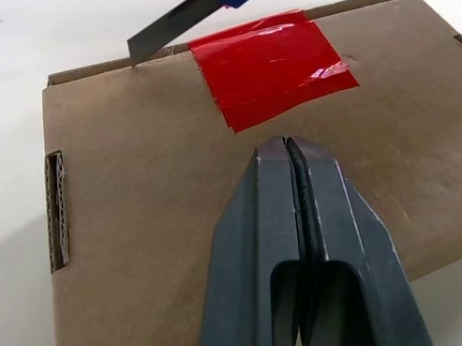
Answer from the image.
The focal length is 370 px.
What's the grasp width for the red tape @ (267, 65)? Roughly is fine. 5 cm
